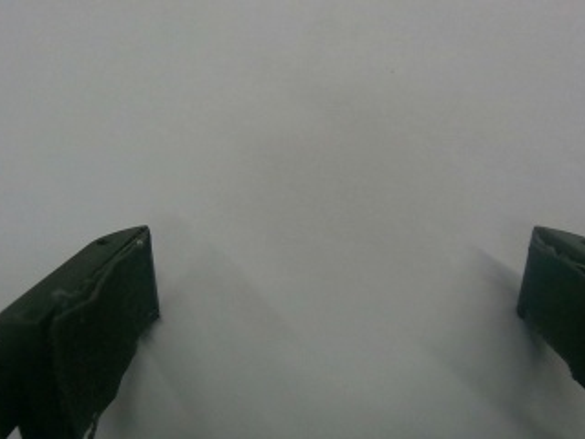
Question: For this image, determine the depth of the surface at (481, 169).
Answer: 12.5 cm

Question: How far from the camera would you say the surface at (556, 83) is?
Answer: 13.4 cm

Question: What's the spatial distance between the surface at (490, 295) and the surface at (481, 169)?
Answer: 4.0 cm

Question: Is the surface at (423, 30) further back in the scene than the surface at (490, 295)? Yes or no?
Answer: yes

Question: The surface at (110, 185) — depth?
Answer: 12.5 cm

